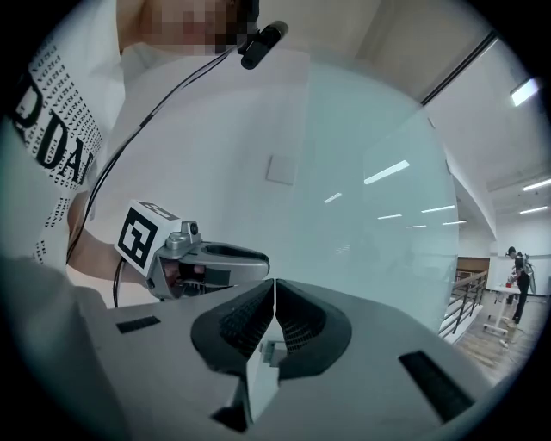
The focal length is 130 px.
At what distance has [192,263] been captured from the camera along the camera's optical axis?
116 mm

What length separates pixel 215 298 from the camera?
0.069 m

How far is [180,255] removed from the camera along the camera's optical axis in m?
0.116

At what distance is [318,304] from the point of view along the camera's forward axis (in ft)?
0.211

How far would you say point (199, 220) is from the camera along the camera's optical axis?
345 mm

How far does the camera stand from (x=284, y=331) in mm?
88

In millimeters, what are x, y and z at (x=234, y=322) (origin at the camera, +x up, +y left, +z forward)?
(-54, 22, 56)

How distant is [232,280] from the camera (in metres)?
0.132

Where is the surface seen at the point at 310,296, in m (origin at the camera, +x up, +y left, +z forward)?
(-0.049, -0.021, 0.073)

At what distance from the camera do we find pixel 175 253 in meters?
0.114

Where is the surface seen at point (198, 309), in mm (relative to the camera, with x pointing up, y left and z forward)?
(-48, 41, 55)

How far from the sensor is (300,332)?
0.237ft
